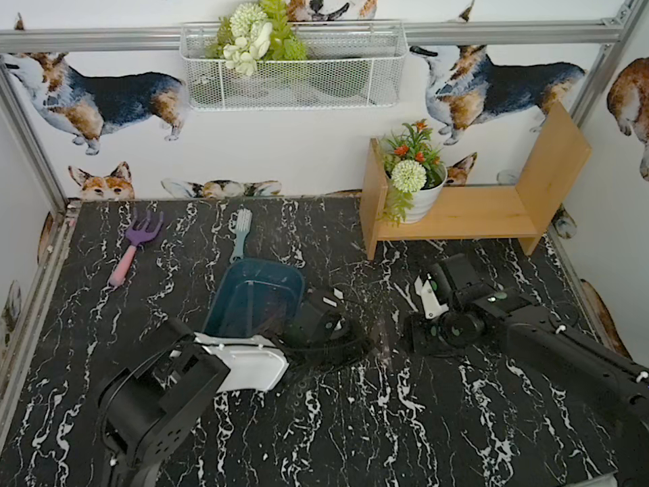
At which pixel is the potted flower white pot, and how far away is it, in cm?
(415, 172), 95.8 cm
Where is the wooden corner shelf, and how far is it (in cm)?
(523, 211), 111.6 cm
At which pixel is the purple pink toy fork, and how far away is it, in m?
(136, 235), 1.171 m
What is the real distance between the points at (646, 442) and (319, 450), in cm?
52.3
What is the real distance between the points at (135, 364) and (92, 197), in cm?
85.1
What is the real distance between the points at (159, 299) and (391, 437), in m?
0.531
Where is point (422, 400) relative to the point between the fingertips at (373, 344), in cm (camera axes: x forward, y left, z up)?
-1.1, -8.7, -9.8
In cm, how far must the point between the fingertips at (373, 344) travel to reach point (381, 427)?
14.3
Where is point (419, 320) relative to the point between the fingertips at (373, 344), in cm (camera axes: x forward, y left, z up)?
-11.7, -5.2, 6.2
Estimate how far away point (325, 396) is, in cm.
92.5
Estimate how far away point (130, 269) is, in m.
1.105
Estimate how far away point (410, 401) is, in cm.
91.2
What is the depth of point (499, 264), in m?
1.115
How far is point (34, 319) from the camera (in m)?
1.052
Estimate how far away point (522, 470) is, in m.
0.841
